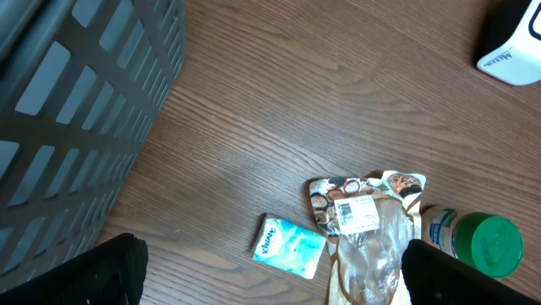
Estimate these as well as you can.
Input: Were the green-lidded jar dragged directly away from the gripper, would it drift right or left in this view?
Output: right
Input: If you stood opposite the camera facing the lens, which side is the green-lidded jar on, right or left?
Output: left
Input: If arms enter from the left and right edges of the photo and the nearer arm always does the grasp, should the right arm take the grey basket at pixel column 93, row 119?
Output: no
